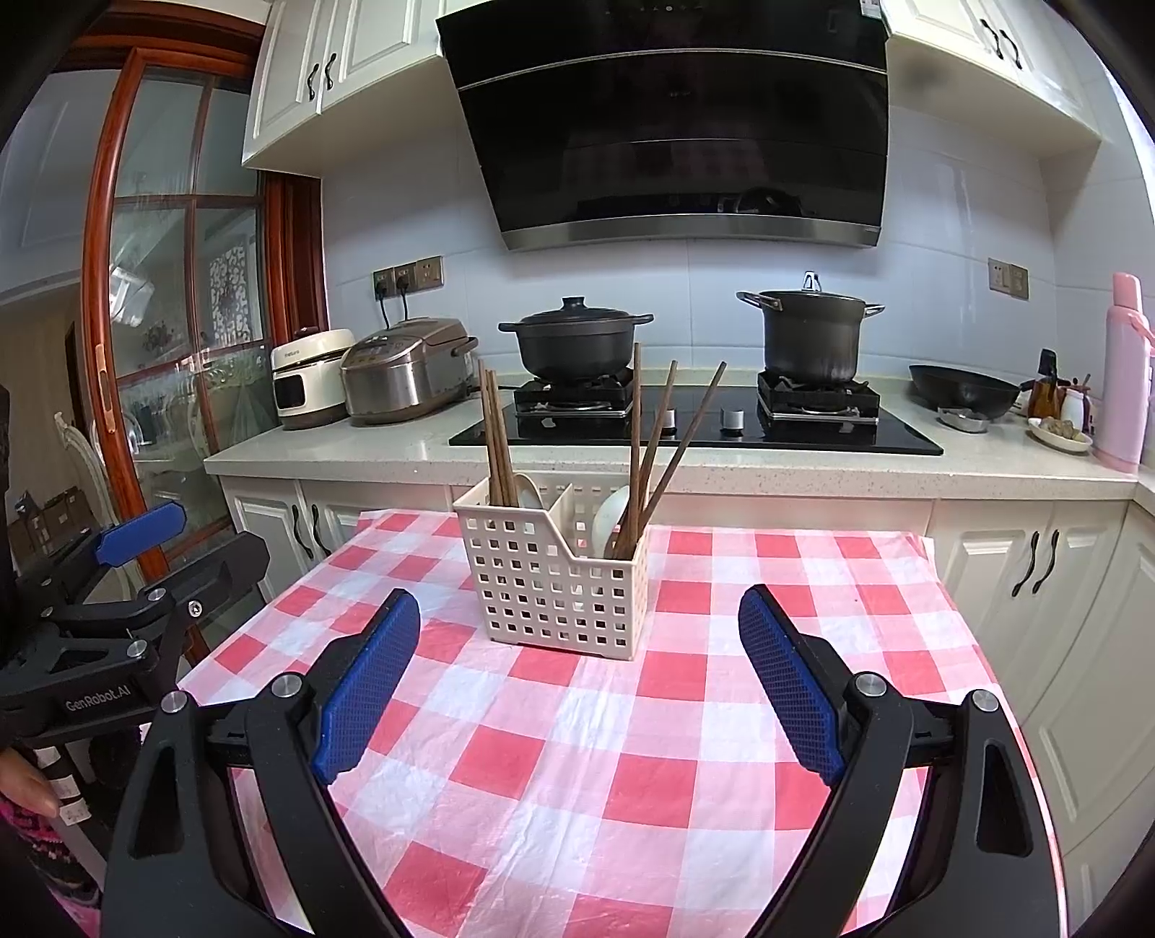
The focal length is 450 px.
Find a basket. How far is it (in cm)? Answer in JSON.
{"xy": [539, 584], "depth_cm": 36.1}
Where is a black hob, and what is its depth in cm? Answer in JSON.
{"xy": [764, 431], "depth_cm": 64.8}
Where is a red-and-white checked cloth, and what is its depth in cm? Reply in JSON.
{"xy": [535, 793], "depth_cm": 24.6}
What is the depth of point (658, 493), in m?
0.354
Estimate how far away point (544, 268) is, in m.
1.071
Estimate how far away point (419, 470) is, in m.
0.660
